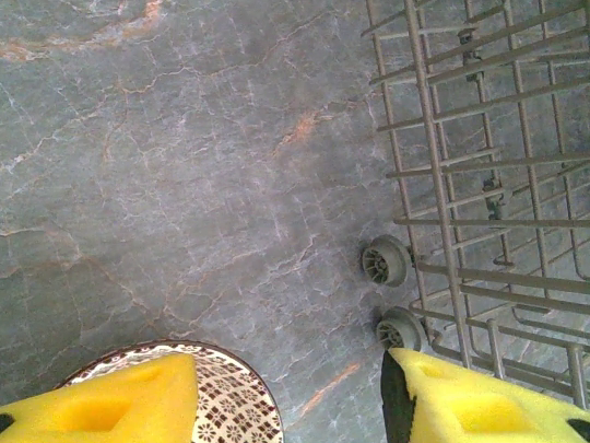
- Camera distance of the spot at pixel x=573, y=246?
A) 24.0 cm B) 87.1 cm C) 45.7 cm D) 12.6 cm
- C) 45.7 cm
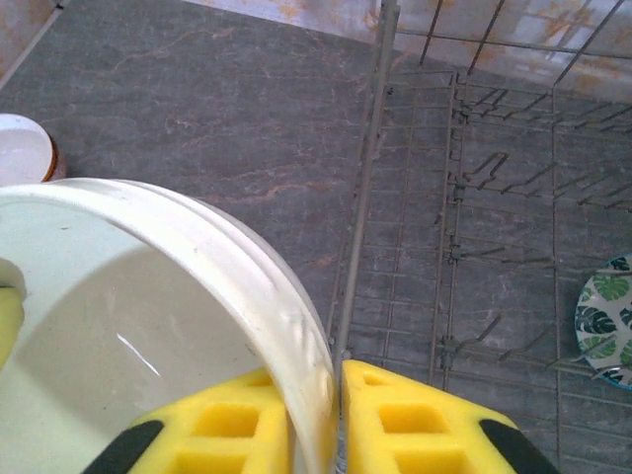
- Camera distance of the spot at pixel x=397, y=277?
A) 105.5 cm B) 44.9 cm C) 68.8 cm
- B) 44.9 cm
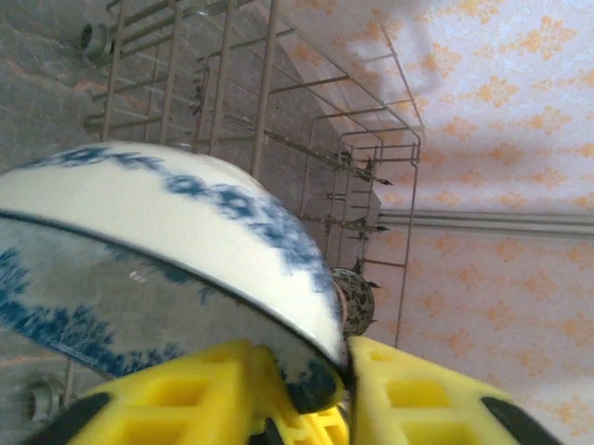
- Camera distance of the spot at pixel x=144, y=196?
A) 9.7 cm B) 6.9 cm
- B) 6.9 cm
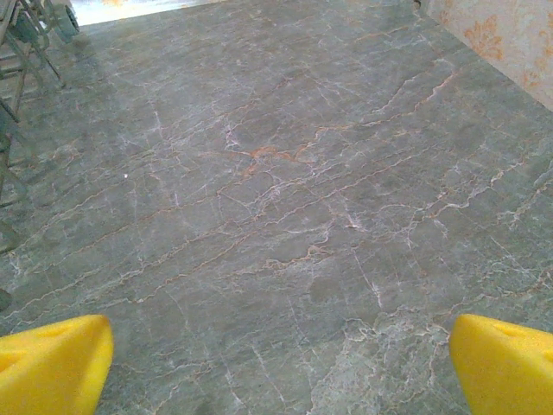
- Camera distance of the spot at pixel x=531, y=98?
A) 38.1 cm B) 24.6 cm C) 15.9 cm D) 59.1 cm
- B) 24.6 cm
